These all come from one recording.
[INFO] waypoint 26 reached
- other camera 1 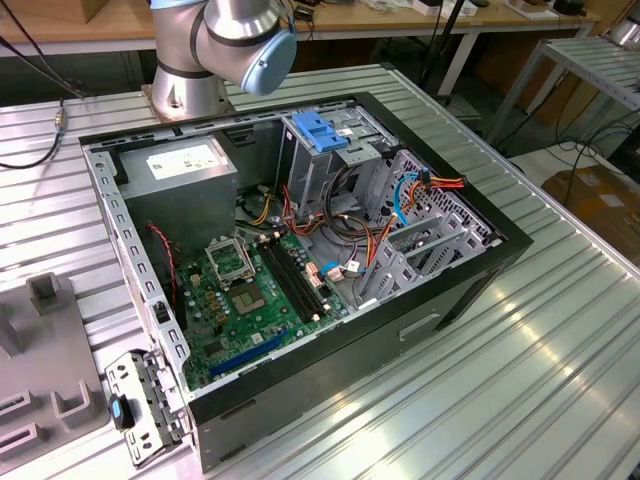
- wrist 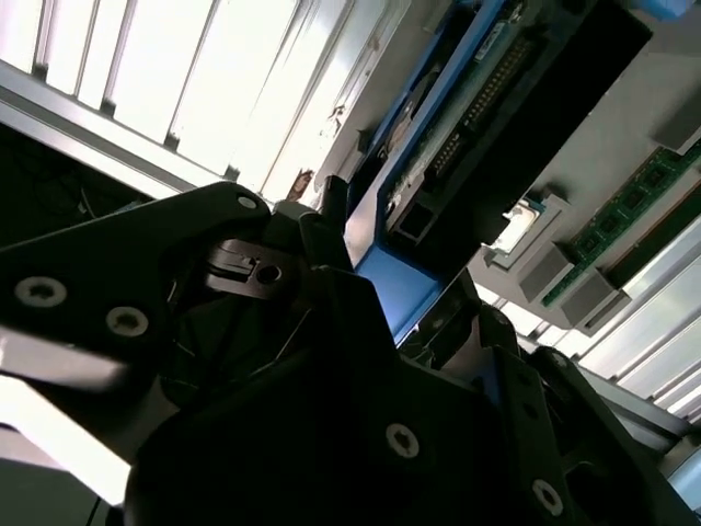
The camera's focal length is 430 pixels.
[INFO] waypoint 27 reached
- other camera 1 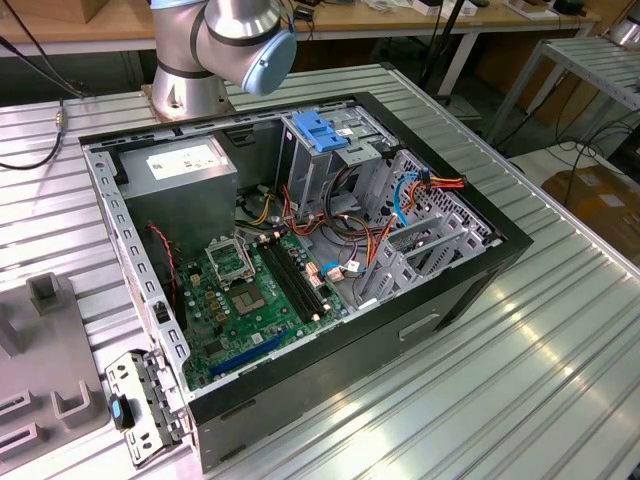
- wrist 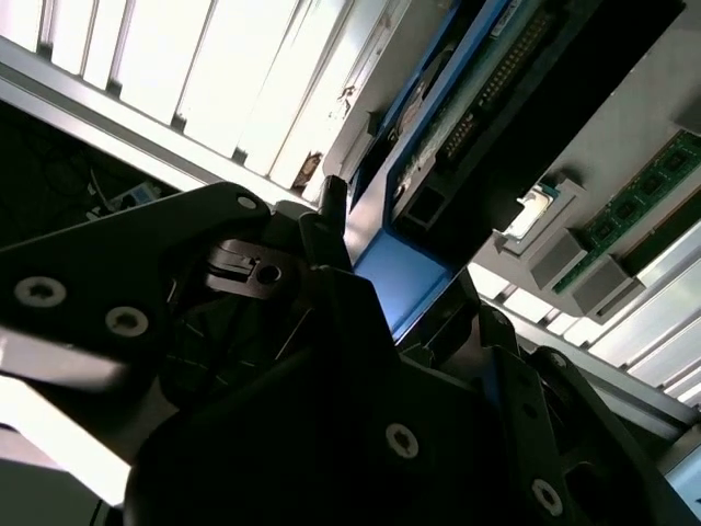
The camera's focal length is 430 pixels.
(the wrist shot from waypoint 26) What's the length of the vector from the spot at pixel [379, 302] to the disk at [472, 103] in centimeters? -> about 5 cm
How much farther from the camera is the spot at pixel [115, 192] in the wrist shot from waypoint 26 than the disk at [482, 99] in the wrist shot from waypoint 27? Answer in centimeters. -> 107 cm
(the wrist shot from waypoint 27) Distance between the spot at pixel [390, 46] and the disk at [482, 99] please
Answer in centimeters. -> about 15 cm
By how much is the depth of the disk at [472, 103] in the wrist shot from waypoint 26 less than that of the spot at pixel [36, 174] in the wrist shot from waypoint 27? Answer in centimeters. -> 109 cm
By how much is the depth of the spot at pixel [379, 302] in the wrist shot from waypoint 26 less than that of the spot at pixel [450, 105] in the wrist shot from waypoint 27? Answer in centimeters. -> 2 cm
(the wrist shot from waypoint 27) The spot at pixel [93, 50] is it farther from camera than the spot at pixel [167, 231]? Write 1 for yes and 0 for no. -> 1
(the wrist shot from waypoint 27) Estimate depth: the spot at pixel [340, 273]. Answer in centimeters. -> about 9 cm
